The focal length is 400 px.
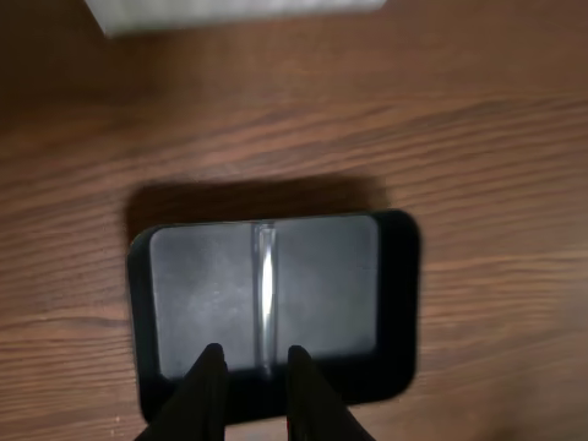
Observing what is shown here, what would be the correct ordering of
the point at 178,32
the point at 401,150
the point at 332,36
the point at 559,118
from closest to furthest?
the point at 178,32, the point at 332,36, the point at 401,150, the point at 559,118

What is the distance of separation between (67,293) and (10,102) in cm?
12.4

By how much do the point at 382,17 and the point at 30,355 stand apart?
333 millimetres

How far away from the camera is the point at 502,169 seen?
32.8 cm

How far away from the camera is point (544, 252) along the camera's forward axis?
0.353 meters

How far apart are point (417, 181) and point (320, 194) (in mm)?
77

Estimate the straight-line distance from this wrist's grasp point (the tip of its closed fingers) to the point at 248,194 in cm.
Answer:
18.4

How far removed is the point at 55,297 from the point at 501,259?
0.339m

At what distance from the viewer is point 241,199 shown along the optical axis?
269 mm

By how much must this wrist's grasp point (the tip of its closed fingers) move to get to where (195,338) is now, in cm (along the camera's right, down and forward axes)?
(-6.0, 4.8, 17.8)

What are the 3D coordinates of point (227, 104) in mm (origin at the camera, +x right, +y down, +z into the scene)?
(-45, -77, 260)

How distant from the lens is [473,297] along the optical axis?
339 millimetres

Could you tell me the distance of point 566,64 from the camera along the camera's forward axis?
330 millimetres

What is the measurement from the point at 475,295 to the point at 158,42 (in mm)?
307

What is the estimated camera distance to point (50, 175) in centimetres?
23.6

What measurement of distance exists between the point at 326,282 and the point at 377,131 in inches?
4.54

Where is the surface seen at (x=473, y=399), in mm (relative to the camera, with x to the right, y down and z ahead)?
(153, 154, 356)

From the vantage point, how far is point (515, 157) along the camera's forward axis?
1.082ft

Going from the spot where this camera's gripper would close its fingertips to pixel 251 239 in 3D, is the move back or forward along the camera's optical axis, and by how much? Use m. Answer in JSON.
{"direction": "forward", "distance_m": 0.179}

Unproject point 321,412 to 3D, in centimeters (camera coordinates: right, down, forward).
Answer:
(0.4, 3.1, 6.5)

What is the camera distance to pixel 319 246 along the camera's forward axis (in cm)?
29.1

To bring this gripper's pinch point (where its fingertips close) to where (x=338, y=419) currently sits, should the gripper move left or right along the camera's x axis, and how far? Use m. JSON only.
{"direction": "right", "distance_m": 0.017}

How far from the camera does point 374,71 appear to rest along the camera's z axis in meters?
0.287

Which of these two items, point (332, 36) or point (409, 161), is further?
point (409, 161)

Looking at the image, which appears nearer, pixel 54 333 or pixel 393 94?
pixel 54 333

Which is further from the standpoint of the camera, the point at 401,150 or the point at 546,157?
the point at 546,157

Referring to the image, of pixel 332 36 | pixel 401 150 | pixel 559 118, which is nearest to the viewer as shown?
pixel 332 36
